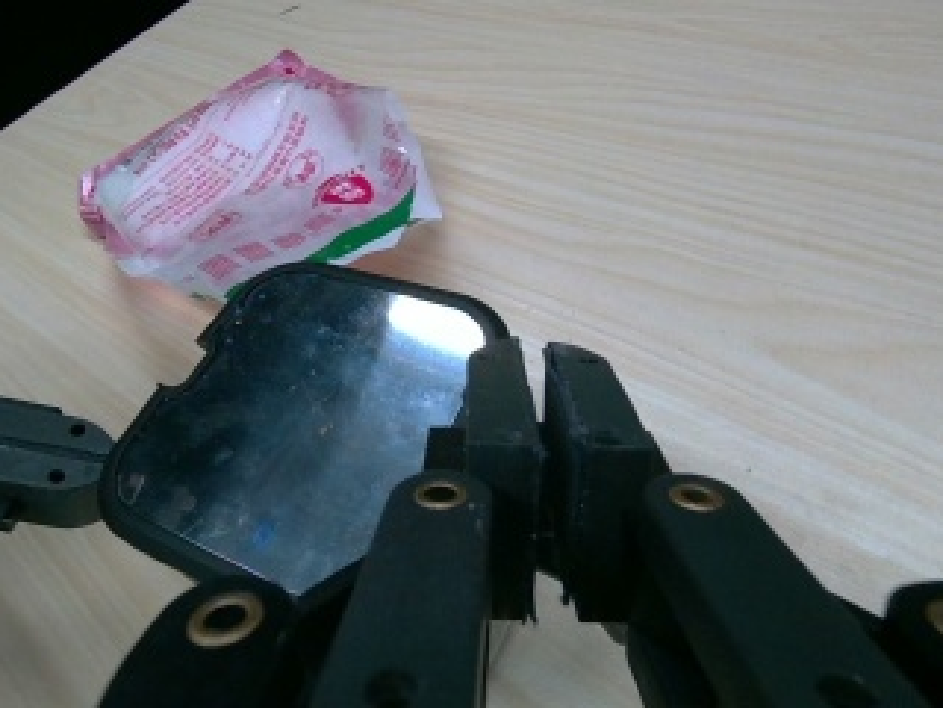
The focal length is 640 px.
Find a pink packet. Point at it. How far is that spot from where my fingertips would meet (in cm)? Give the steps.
Where the fingertips would meet: pixel (527, 390), depth ≈ 11.2 cm
Pink packet: pixel (281, 178), depth ≈ 27.3 cm
Forward = object depth - fingertip depth = 27.3 - 11.2 = 16.1 cm
Right of the fingertips ≈ -9.2 cm
Down from the fingertips ≈ -8.1 cm
Distance = √(forward² + right² + down²) = √(16.1² + (-9.2)² + (-8.1)²) = 20.2 cm
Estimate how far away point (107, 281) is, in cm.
31.3
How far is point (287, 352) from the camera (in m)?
0.141
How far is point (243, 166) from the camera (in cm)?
28.6
